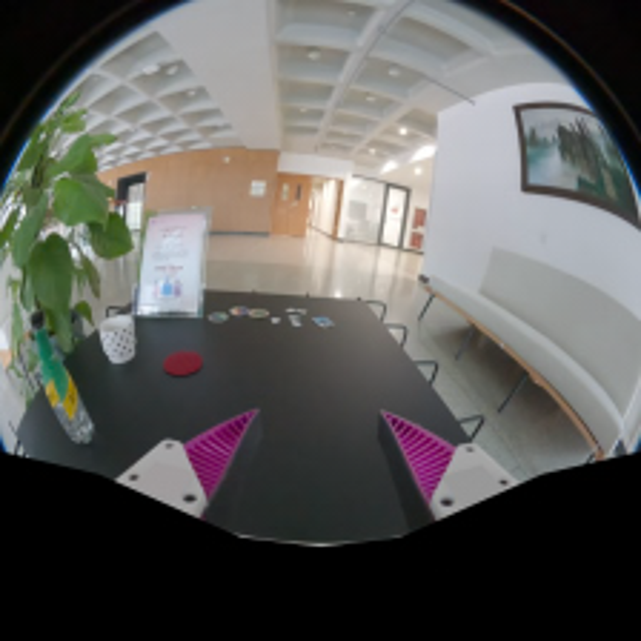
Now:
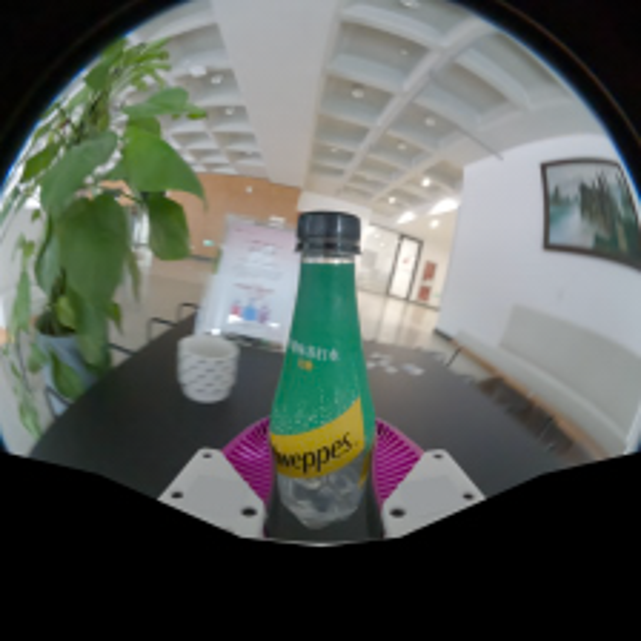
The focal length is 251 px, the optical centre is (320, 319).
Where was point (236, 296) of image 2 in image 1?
[156, 277]
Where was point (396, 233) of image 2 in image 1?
[381, 182]
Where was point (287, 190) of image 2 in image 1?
[265, 153]
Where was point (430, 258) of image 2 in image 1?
[419, 205]
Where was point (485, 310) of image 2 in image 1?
[466, 254]
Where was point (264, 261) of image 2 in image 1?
[174, 244]
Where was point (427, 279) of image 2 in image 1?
[419, 226]
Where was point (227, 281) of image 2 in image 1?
[149, 267]
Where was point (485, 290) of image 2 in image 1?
[465, 234]
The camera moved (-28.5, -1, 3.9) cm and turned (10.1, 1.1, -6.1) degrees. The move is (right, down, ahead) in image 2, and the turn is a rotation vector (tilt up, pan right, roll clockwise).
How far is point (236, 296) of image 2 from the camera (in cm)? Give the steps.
Same point in image 1: (156, 277)
Lens distortion: too large to triangulate
Depth ≈ 59.3 cm
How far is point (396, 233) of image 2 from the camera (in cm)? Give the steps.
Same point in image 1: (381, 182)
Lens distortion: too large to triangulate
Depth ≈ 661.6 cm
